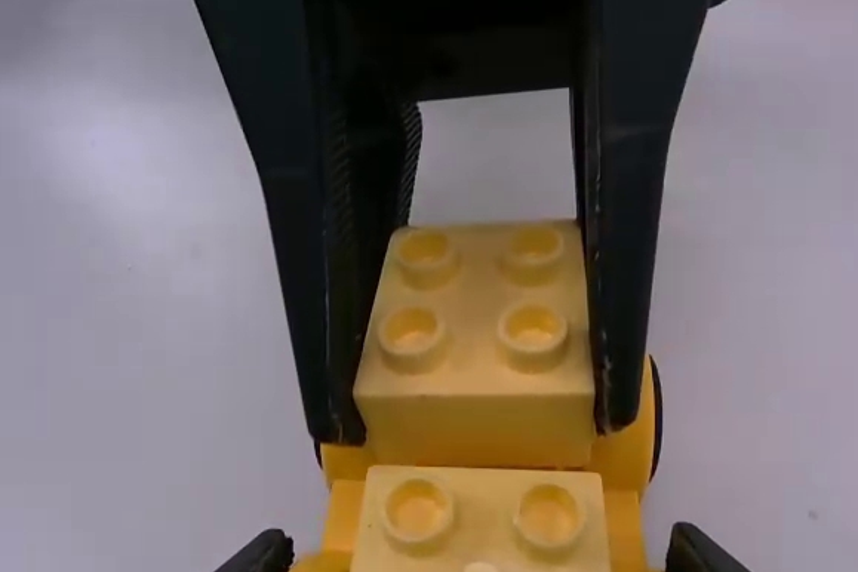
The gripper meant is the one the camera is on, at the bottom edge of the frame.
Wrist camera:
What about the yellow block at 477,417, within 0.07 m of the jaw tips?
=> Yep.
